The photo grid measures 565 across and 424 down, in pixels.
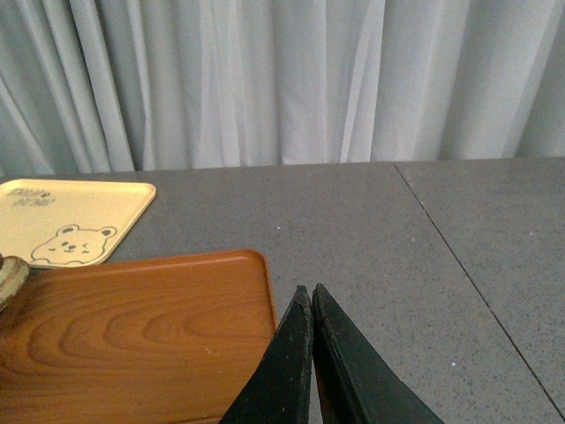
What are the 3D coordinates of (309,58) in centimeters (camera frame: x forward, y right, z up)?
(58.1, 4.4, 26.1)

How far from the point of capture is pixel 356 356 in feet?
0.231

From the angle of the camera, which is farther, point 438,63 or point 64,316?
point 438,63

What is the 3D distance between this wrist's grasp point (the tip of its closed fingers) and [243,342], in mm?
292

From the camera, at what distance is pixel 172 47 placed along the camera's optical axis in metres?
0.593

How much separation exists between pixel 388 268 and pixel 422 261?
5.0 centimetres

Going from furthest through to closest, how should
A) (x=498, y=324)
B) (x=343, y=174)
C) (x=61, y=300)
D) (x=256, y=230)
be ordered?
(x=343, y=174)
(x=256, y=230)
(x=61, y=300)
(x=498, y=324)

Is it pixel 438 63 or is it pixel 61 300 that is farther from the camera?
pixel 438 63

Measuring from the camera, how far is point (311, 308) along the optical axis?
0.087 meters

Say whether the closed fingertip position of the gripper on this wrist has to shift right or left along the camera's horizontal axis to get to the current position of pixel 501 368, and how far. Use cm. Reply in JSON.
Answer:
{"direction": "right", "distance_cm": 20.5}

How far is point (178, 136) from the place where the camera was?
68.7 centimetres

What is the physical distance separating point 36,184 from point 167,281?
416 mm

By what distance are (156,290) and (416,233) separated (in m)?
0.370

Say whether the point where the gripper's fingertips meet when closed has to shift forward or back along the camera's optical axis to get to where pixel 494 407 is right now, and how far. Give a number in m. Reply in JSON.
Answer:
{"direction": "forward", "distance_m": 0.208}

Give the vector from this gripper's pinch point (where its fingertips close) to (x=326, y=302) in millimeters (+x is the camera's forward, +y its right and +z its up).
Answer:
(-11, 3, 0)

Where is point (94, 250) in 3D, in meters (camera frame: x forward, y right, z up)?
(0.501, -0.269, -0.049)

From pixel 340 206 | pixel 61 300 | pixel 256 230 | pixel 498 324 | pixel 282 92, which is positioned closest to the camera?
pixel 498 324

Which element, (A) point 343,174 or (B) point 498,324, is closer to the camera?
(B) point 498,324

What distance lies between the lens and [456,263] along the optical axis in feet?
1.531

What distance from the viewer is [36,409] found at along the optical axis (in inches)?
12.30

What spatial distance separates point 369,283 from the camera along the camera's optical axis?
43.7 centimetres

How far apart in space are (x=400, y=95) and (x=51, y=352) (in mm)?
641

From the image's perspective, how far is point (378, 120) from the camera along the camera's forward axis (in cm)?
66.7

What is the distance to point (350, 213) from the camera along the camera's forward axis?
568mm

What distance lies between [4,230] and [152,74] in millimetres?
348

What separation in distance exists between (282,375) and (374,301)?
370 mm

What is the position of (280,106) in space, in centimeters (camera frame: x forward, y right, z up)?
(65.6, -0.5, 20.5)
